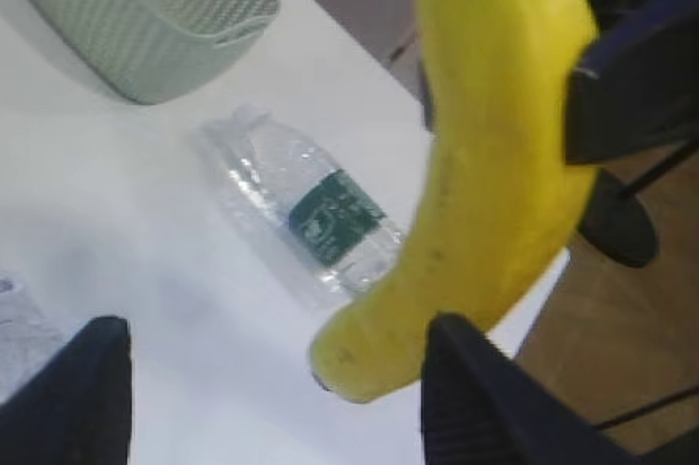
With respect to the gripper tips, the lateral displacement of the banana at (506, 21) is 1.9 inches to the right.
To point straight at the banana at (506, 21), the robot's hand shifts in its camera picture up.
